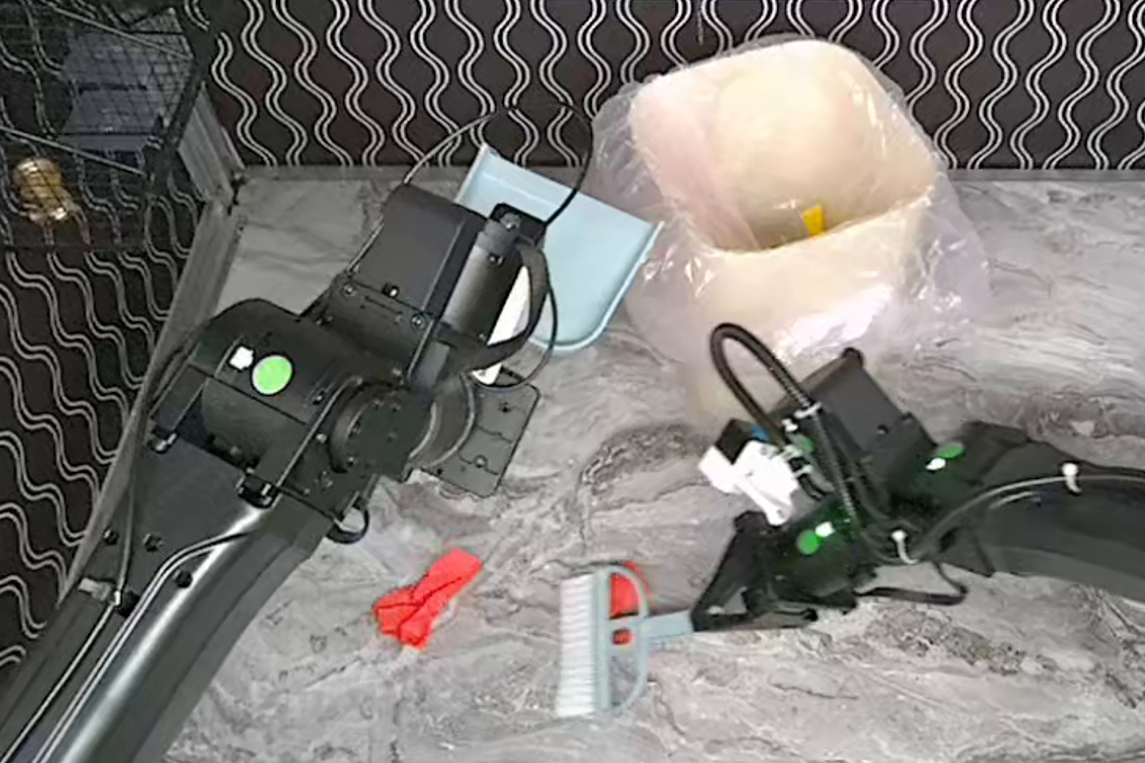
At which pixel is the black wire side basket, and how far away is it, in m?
(61, 75), 0.932 m
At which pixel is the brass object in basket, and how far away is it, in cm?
(43, 187), 83.2 cm
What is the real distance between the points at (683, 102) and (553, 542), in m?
0.38
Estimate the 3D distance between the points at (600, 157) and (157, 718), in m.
0.56
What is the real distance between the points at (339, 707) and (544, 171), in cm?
44.6
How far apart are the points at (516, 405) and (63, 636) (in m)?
0.25
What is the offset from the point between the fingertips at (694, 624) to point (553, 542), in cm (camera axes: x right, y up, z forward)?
-12.0, 2.9, 13.9
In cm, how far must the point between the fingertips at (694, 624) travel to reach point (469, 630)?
20.1
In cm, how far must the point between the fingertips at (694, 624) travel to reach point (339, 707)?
28.6
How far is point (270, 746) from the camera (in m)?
0.87
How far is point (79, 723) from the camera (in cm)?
40.0
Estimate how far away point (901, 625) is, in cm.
92.2
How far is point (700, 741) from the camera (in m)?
0.87
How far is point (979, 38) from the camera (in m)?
1.15
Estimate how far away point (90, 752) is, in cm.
40.0
